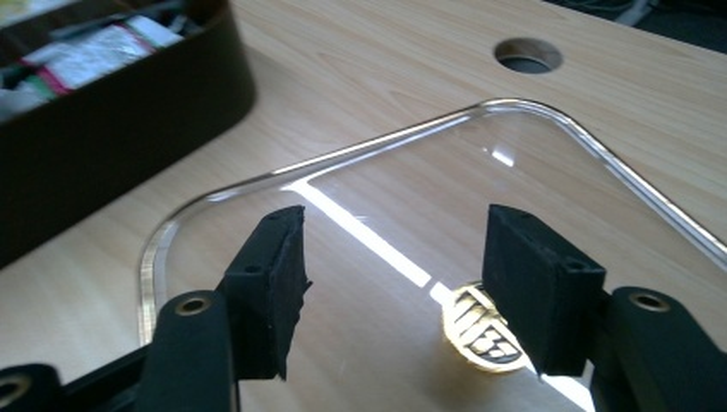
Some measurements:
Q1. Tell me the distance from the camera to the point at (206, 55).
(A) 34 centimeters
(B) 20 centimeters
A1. B

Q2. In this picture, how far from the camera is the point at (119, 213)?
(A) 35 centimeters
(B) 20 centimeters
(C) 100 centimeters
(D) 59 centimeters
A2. B

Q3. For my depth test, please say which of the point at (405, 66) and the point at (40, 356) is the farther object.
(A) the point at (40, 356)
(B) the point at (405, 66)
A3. B

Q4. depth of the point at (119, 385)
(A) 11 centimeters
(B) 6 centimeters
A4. B

